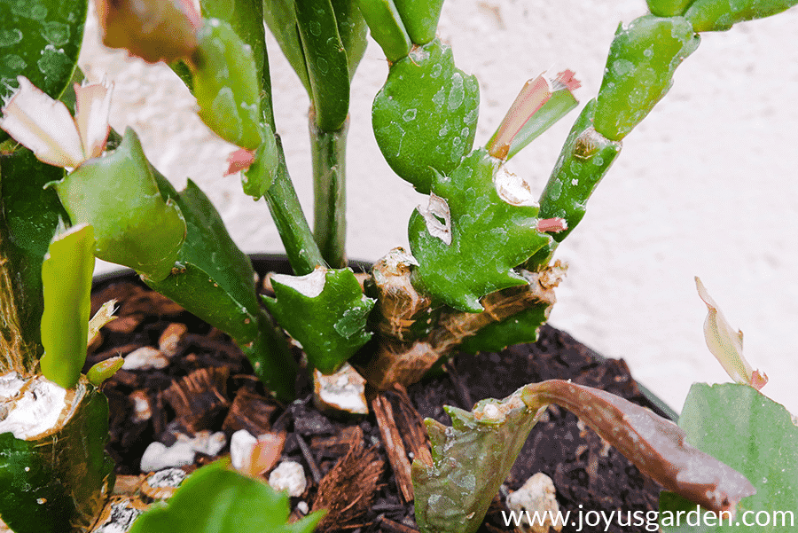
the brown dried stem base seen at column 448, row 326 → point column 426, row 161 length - 0.042 m.
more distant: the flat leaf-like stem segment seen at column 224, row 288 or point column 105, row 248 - The flat leaf-like stem segment seen at column 224, row 288.
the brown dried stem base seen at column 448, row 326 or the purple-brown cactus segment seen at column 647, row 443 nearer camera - The purple-brown cactus segment.
